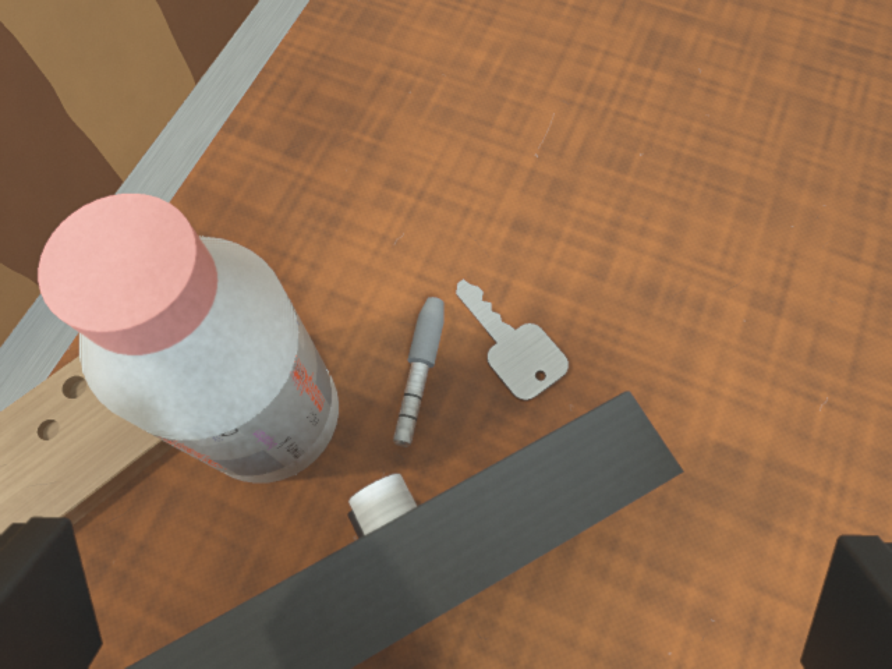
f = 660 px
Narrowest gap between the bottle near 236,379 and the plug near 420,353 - 2 centimetres
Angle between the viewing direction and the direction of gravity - 22 degrees
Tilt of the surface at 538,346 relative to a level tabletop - 0 degrees
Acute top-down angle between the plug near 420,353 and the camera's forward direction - 12 degrees
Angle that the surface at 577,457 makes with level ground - 0 degrees
